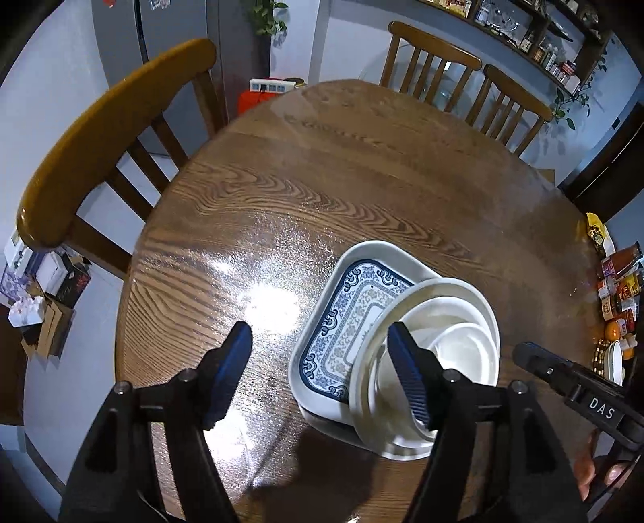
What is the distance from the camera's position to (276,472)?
0.163 m

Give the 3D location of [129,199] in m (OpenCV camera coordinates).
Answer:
(-0.299, -0.098, 0.284)

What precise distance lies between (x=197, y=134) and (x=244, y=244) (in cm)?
116.3

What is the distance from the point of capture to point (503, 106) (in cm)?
79.4

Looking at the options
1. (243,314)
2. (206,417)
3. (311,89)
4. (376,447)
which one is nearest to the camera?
(206,417)

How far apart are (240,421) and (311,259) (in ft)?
0.581

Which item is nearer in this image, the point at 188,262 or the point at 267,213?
the point at 188,262

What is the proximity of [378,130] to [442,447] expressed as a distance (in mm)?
439

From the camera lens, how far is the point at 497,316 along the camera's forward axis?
0.263 m

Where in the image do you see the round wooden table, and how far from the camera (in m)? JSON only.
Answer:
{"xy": [322, 181], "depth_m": 0.306}

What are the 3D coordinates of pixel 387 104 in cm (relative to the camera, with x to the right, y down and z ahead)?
(13.3, -33.4, 43.1)

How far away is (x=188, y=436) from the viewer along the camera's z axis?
4.8 cm

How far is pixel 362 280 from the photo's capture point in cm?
20.9

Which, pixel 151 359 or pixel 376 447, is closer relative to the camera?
pixel 376 447

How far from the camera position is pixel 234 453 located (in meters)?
0.165

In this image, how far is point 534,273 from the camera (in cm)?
30.7

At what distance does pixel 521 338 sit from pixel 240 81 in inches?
55.12

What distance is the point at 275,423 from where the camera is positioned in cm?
18.5
